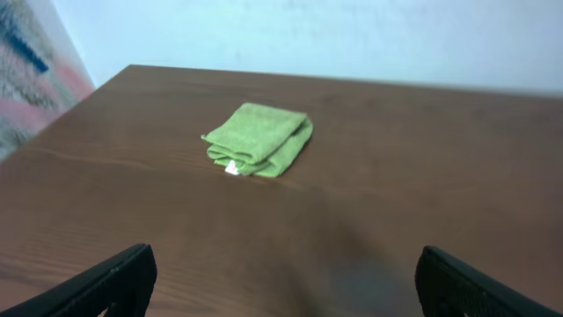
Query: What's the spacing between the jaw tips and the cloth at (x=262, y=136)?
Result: About 37 cm
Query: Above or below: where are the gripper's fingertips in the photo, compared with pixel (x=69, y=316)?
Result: Above
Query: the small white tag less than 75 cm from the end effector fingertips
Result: Yes
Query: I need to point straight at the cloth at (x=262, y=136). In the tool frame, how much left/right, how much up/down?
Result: Left by 3 cm, then down by 10 cm
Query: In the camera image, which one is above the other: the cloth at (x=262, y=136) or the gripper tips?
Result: The cloth at (x=262, y=136)
